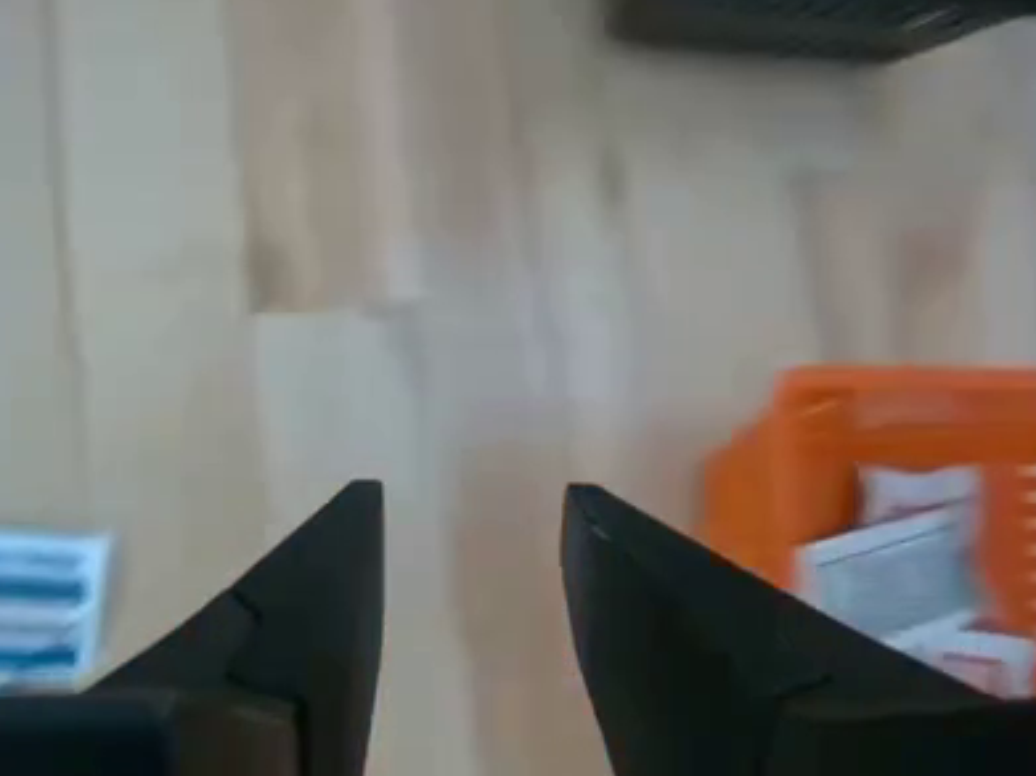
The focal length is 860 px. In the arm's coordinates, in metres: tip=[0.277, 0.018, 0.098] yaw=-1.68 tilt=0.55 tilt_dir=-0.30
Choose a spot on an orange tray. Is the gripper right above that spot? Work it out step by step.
Orange tray: at (902, 570)
Where the gripper would land: (386, 523)
Gap right in the picture ≈ 0.131 m
Gap up in the picture ≈ -0.012 m
Picture right, in the arm's axes = (cos(yaw), sin(yaw)) = (cos(-1.68), sin(-1.68)) = (-0.109, -0.994)
Picture up, in the arm's axes = (-sin(yaw), cos(yaw)) = (0.994, -0.109)
Move = gap right × picture right + gap up × picture up = 0.131 × (-0.109, -0.994) + (-0.012) × (0.994, -0.109) = (-0.026, -0.129) m
Goal = tip + move = (0.277, 0.018) + (-0.026, -0.129) = (0.251, -0.111) m
Length of the move = √((-0.026)² + (-0.129)²) = 0.132 m
Lined up (within 0.02 m)? 0.132 ≥ 0.02, so no
